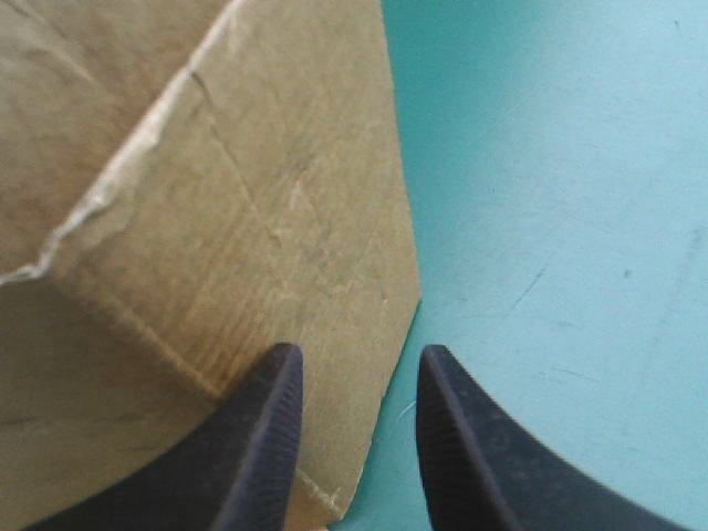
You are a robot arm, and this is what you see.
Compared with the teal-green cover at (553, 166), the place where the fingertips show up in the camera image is lower.
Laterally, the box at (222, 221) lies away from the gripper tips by 2.3 centimetres to the left.
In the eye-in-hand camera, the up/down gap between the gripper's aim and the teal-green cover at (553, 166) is 0.9 centimetres up.
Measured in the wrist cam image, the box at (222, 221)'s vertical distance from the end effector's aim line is 4.4 centimetres up.
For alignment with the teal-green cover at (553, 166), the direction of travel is right.
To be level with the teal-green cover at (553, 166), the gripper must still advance 17.5 centimetres.
